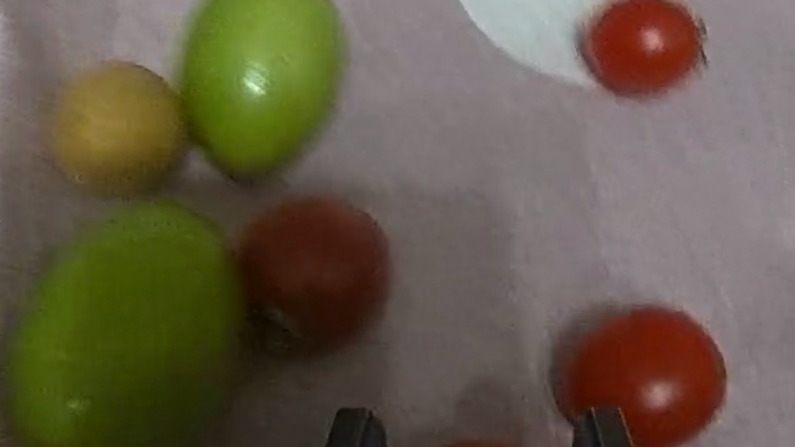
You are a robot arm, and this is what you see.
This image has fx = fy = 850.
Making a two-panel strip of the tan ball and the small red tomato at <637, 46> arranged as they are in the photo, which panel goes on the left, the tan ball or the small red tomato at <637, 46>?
the tan ball
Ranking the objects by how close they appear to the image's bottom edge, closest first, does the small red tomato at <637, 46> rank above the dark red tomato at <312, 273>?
no
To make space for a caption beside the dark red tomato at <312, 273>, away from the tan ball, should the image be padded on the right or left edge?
right
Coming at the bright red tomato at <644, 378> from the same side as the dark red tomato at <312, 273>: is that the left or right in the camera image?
left
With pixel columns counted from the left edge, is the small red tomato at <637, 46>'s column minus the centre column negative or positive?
positive
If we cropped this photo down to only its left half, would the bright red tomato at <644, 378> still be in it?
no
